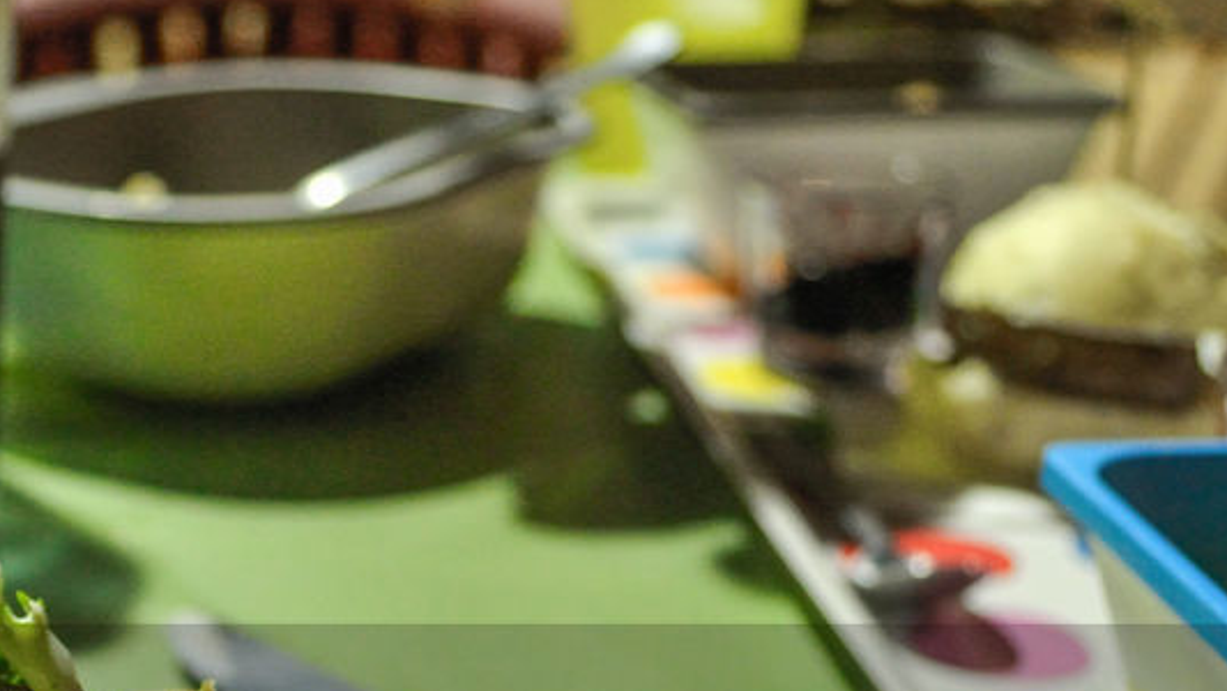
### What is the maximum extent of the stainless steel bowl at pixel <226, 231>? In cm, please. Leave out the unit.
13.2

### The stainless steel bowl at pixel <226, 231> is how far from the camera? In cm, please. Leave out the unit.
53.7

